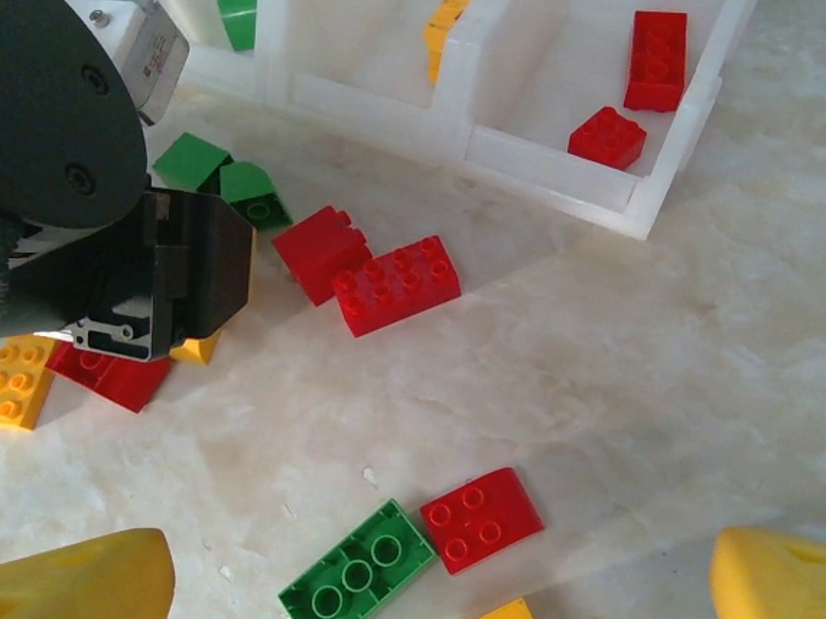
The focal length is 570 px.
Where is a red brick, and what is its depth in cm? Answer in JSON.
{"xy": [483, 518], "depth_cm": 24.7}
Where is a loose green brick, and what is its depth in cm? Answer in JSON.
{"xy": [357, 574], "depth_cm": 24.4}
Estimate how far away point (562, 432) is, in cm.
27.9
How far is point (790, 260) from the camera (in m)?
0.303
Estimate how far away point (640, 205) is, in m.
0.281
